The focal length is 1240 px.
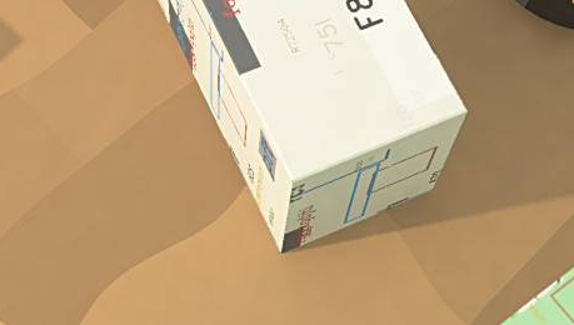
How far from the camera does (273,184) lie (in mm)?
443

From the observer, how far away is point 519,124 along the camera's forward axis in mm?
508

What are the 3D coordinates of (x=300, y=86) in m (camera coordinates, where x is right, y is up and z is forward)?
(0.005, 0.026, 0.426)

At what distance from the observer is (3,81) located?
1.648 ft

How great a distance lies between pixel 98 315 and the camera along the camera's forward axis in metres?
0.466

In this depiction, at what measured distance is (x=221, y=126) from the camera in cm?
49.3

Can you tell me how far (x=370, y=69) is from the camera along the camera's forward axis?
0.430 metres

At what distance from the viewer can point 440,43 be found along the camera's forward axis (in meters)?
0.521

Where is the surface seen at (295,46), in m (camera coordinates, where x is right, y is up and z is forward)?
(0.003, 0.040, 0.432)

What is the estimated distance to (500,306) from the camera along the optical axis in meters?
0.477

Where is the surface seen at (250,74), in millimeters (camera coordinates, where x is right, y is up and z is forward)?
(-12, 30, 426)

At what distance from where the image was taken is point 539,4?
20.24 inches
